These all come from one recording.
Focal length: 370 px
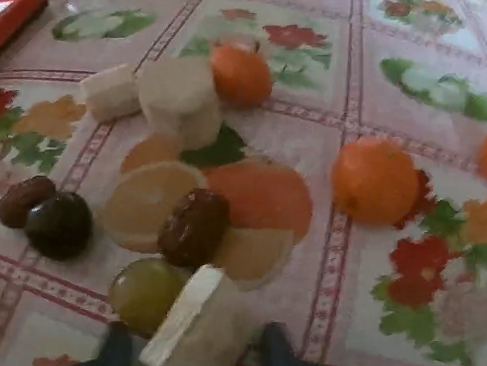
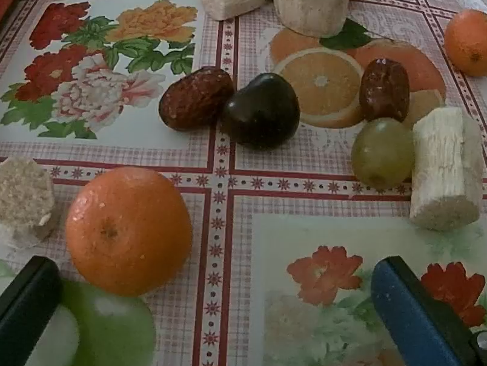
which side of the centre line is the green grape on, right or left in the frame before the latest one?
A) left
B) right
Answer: A
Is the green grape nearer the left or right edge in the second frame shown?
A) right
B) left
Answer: A
